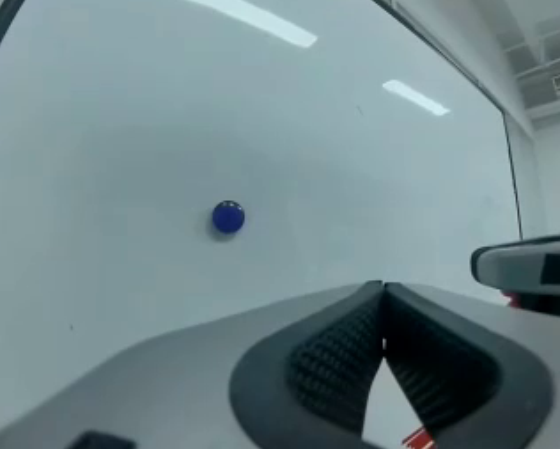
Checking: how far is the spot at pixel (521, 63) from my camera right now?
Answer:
About 80.7 inches.
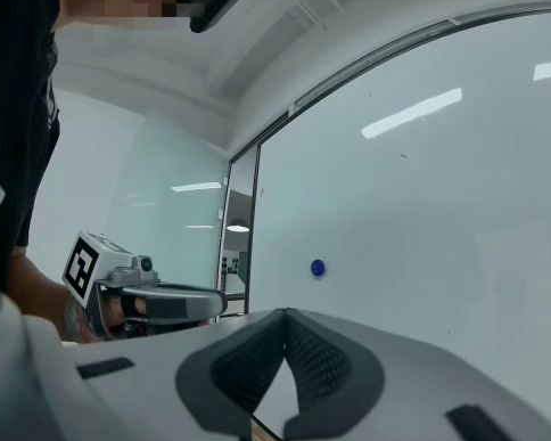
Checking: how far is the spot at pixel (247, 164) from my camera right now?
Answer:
About 76.3 inches.
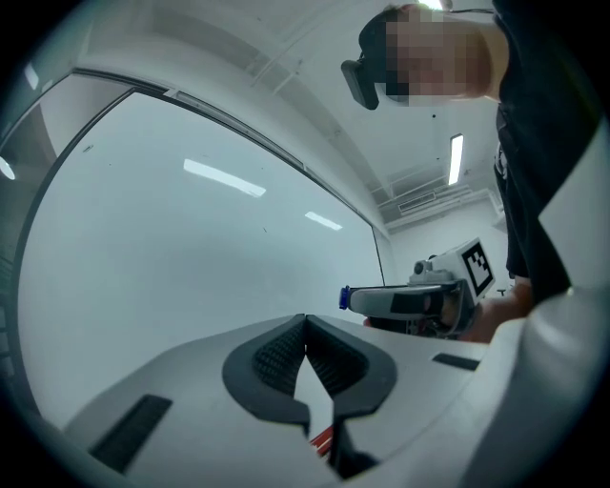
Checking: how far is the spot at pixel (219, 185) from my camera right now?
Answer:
About 9.4 inches.
